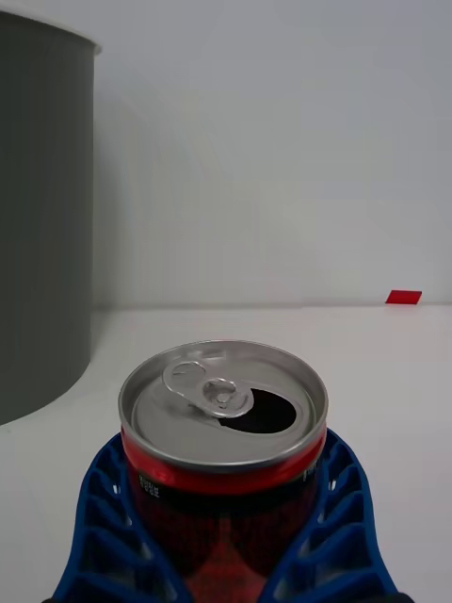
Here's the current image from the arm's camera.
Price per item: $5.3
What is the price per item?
The price per item is $5.3.

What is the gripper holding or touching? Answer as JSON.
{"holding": "drink can"}

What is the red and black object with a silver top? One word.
Can

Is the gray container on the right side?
No, it's on the left.

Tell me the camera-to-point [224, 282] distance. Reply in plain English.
41.2 centimeters from the camera.

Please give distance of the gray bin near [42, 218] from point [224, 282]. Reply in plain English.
About 23.0 centimeters apart.

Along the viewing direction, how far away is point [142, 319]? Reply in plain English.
Roughly 38.2 centimeters.

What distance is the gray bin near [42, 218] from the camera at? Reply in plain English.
20.9 centimeters.

